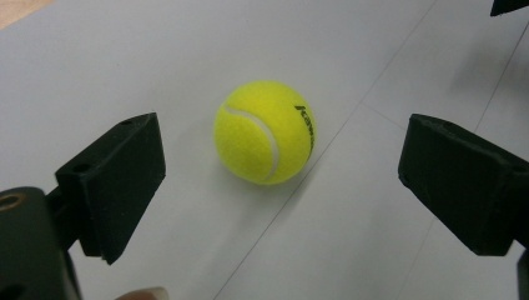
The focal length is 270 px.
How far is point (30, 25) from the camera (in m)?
0.25
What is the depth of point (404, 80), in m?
0.25
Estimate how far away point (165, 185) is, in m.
0.19
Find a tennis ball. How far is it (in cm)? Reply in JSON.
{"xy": [265, 125], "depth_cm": 14.6}
